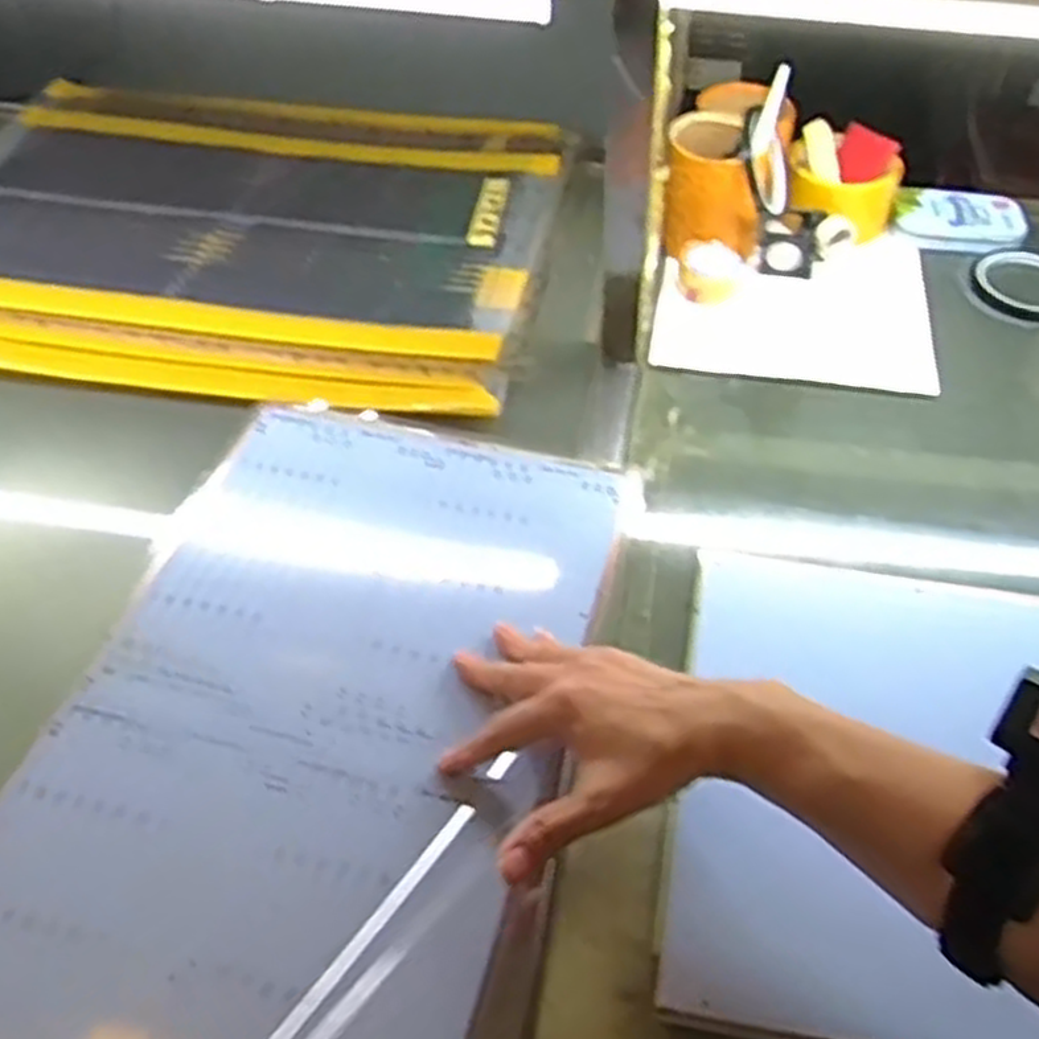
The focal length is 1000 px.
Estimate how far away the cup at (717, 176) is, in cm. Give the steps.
Edge pixels: (712, 112), (711, 242)
True span ≈ 10.9 cm
Apparent span = √((712 − 711)² + (242 − 112)²) = 130 px
Depth = focal length × true span / apparent span = 1000 × 10.9 / 130 = 83.8 cm
